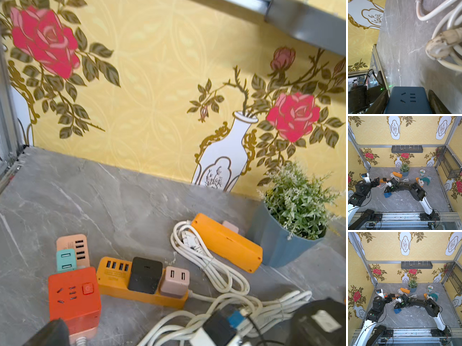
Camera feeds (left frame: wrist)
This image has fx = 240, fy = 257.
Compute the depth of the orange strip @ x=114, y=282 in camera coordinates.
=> The depth is 392 mm.
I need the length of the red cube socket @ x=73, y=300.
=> Probably 85 mm.
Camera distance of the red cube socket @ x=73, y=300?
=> Its depth is about 298 mm.
